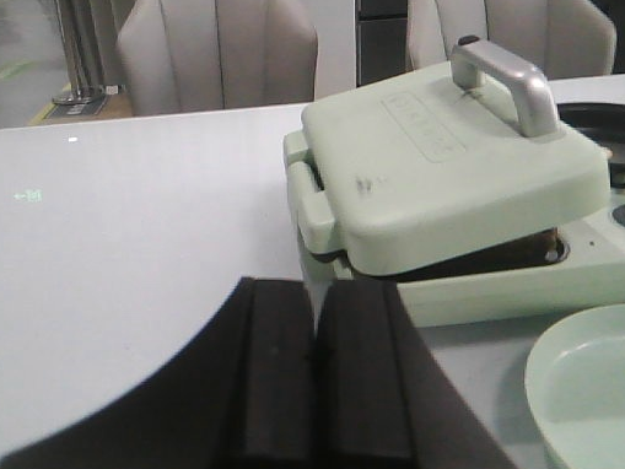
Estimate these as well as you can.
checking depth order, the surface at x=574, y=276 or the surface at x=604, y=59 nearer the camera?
The surface at x=574, y=276.

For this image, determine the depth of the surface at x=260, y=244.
53.6 cm.

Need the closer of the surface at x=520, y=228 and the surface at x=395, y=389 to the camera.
The surface at x=395, y=389.

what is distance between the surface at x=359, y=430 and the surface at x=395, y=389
1.0 cm.

